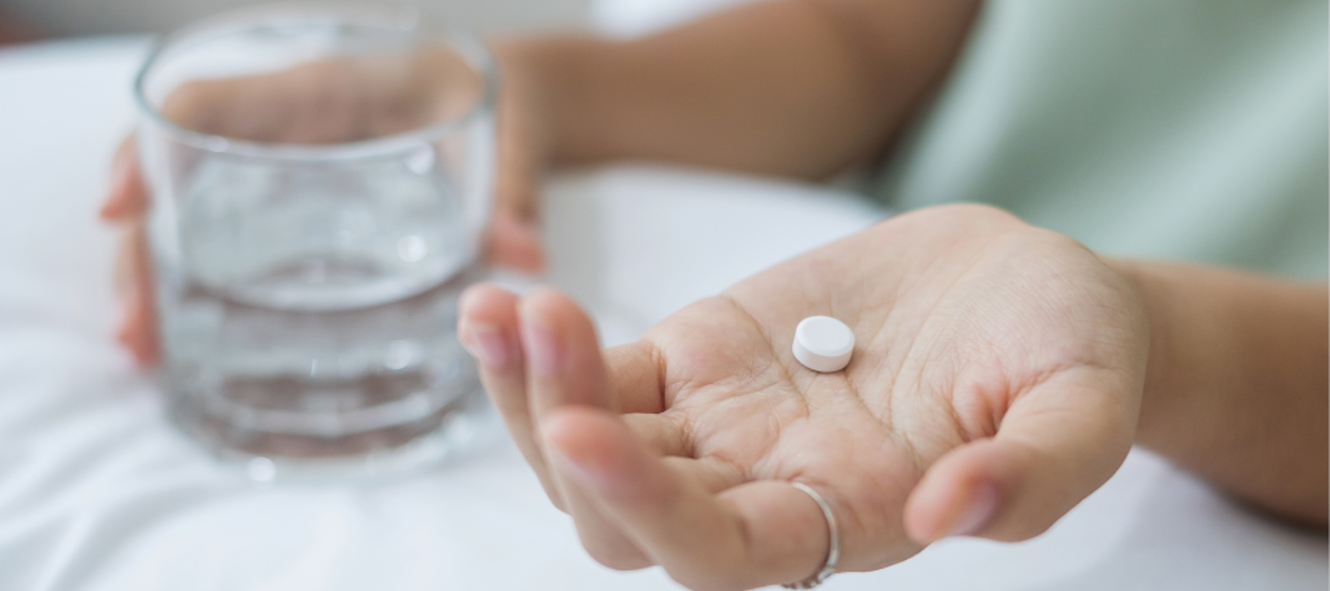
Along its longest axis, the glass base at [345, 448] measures 7.2 centimeters.
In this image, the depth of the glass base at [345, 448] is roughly 34.3 centimeters.
